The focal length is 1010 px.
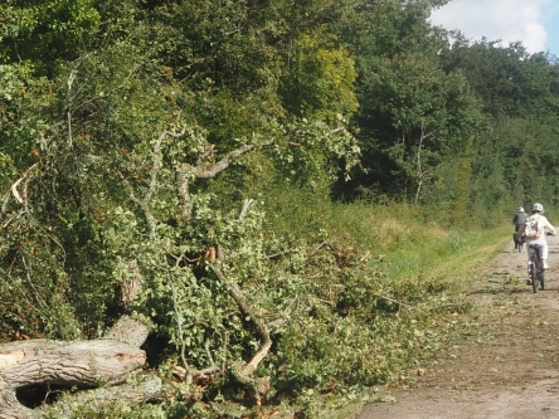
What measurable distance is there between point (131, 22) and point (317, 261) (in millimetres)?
12372

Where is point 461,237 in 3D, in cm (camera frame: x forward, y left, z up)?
(4271, -767, -117)

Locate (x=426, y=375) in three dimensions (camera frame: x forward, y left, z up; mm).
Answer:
(11380, -1655, -1875)

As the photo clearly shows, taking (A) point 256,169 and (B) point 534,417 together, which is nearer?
(B) point 534,417

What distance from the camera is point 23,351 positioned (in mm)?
10128

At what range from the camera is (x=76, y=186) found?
12.4 m

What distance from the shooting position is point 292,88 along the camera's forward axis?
38.7 metres

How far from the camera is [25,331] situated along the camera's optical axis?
1137cm

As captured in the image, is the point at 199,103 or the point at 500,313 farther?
the point at 199,103

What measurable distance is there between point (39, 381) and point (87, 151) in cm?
351

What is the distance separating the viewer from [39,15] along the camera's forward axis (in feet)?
68.2

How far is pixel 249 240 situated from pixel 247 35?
50.2 ft

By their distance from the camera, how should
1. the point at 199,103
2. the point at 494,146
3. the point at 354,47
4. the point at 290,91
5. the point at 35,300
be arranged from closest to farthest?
1. the point at 35,300
2. the point at 199,103
3. the point at 290,91
4. the point at 354,47
5. the point at 494,146

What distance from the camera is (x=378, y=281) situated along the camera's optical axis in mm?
15284

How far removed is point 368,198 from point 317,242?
29702 millimetres

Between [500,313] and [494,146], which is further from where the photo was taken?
[494,146]

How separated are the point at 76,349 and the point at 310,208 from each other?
44.2ft

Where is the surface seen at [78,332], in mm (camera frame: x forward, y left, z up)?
(11492, 2295, -1410)

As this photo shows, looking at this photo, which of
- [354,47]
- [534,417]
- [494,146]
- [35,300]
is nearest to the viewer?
[534,417]

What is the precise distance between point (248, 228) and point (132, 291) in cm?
167

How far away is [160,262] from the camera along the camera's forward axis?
11.6 metres

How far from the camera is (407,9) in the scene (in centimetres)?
5778

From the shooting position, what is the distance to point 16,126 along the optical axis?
13423 millimetres
